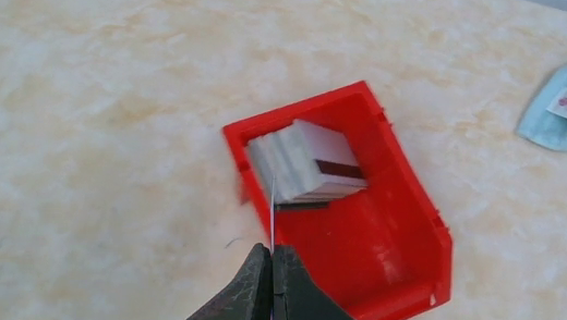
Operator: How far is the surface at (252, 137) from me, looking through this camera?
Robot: ~35.4 cm.
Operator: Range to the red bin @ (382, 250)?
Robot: ~39.9 cm.
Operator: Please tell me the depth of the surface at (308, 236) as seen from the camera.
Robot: ~39.7 cm.
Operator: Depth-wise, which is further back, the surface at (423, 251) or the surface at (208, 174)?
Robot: The surface at (208, 174).
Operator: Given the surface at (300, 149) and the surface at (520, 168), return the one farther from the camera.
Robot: The surface at (520, 168).
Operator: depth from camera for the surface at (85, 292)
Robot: ~36.7 cm.
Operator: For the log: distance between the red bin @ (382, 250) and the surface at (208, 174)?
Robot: ~16.3 cm.
